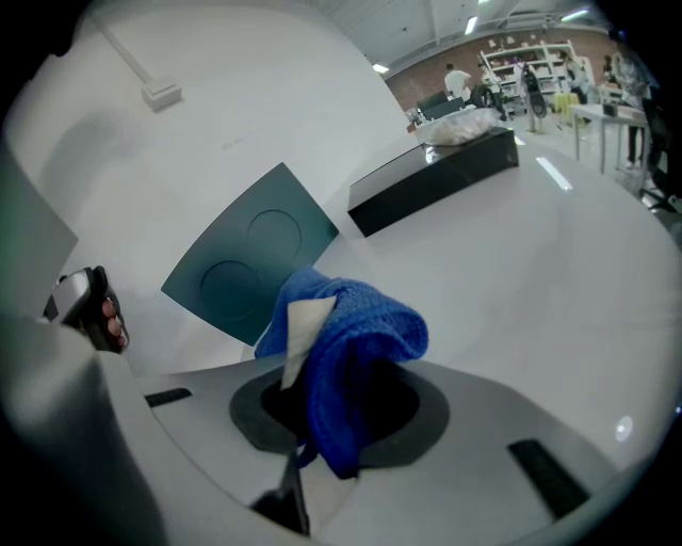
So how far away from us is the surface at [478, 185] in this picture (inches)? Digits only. 5.8
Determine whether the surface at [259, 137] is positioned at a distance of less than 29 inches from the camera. yes
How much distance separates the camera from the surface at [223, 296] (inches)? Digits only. 7.2
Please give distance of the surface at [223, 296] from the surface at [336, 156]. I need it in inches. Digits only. 25.1
